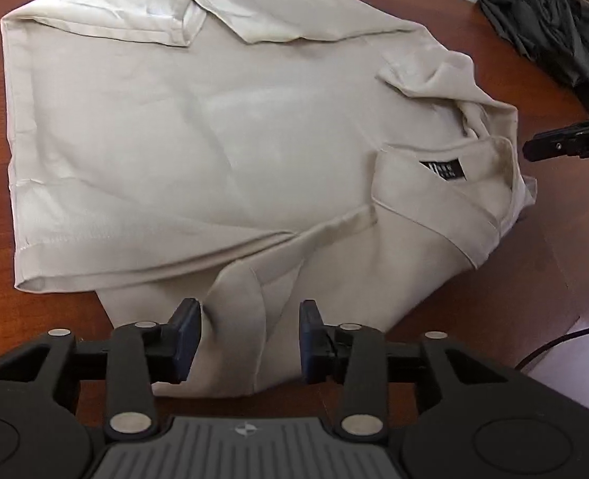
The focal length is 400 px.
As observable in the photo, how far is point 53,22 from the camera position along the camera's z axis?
250 mm

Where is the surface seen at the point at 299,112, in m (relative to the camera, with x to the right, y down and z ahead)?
(0.005, -0.102, 0.308)

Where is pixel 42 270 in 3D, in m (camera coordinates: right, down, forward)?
(-0.124, 0.017, 0.168)

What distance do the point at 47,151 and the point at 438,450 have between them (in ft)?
0.79

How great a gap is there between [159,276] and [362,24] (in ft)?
1.23

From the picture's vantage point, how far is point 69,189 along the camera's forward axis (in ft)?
0.64

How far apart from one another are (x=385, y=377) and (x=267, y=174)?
206mm

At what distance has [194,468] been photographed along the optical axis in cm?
5.1

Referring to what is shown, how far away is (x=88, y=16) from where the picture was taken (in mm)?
261

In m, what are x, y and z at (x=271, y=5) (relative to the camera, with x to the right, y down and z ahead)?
(-0.019, -0.243, 0.362)

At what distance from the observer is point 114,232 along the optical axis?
0.20m

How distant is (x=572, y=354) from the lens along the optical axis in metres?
0.31

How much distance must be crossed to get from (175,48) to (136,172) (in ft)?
0.43

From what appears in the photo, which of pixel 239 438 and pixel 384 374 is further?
pixel 384 374

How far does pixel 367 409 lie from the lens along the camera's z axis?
68 mm

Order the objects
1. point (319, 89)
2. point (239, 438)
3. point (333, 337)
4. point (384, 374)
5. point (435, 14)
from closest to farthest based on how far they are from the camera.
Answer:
point (239, 438) < point (384, 374) < point (333, 337) < point (319, 89) < point (435, 14)

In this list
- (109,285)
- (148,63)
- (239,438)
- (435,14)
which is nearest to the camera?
(239,438)

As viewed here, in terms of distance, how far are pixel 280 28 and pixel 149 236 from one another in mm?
251

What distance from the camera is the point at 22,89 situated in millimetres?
212

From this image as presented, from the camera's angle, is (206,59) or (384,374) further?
(206,59)

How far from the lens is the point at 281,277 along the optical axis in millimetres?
210

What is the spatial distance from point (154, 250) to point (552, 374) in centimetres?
34.1

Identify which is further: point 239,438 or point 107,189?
point 107,189
